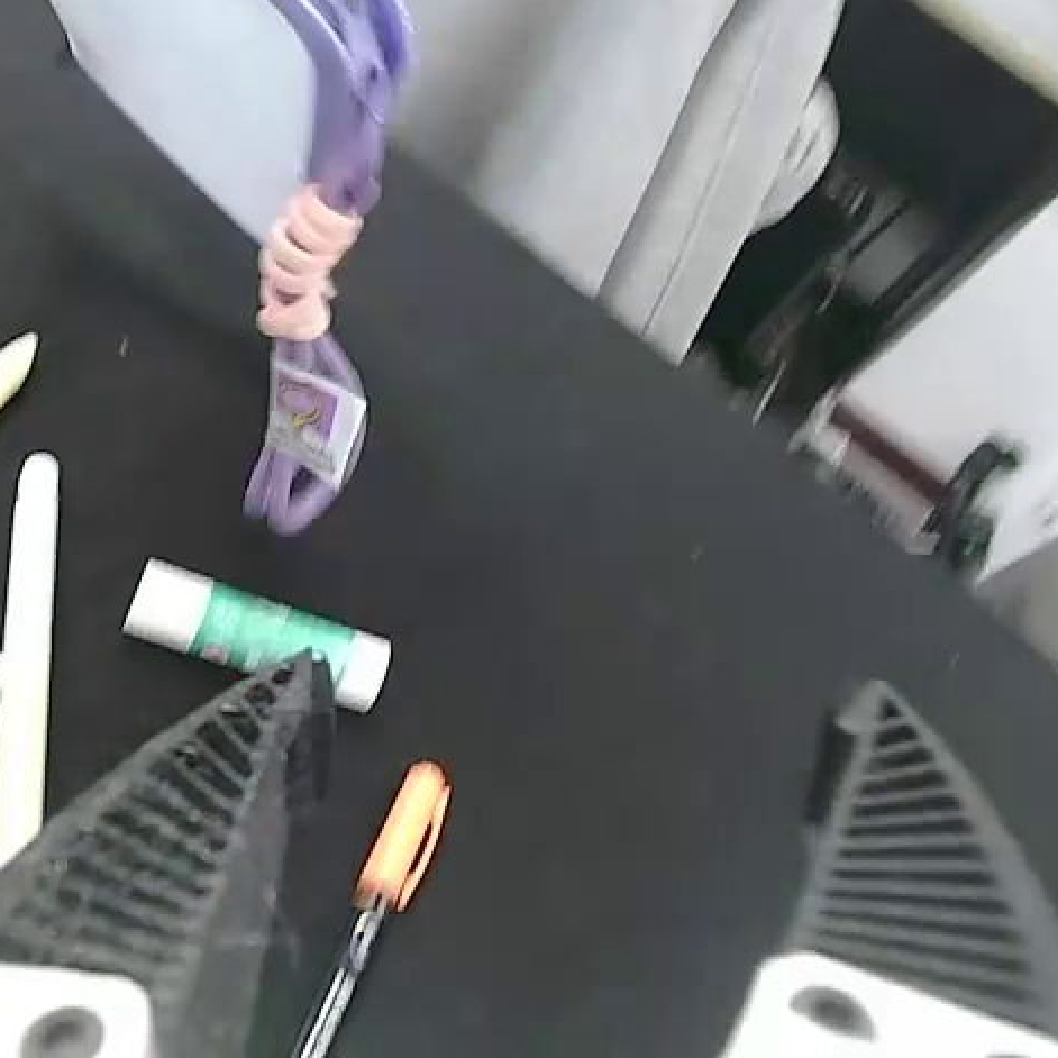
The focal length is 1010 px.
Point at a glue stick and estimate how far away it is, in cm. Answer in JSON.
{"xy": [259, 632], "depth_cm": 30.6}
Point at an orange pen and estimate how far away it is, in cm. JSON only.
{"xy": [398, 843], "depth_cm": 29.3}
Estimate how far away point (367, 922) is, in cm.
28.5
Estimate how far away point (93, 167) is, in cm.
41.3
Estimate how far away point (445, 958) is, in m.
0.289
